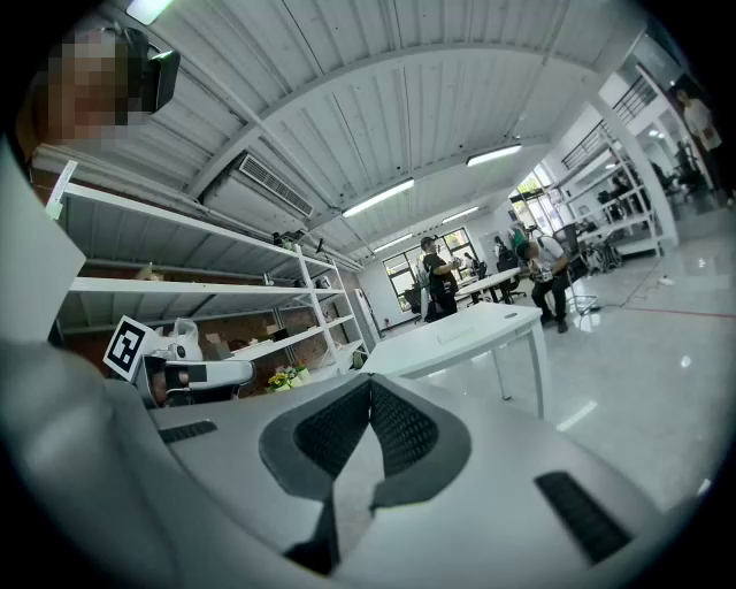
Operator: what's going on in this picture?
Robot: it's a fisheye view past a gripper's dark textured fingers into a bright workshop-like room with white tables, metal shelving and a few people in the background.
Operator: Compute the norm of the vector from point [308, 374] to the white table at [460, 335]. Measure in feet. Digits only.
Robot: 5.0
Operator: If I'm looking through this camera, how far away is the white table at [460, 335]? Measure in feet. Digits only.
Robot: 2.3
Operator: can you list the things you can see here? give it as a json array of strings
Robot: ["gripper fingers", "white tables", "white shelves", "black and white square marker", "yellow flowers", "people", "chairs", "ceiling lights", "air conditioning unit", "windows"]
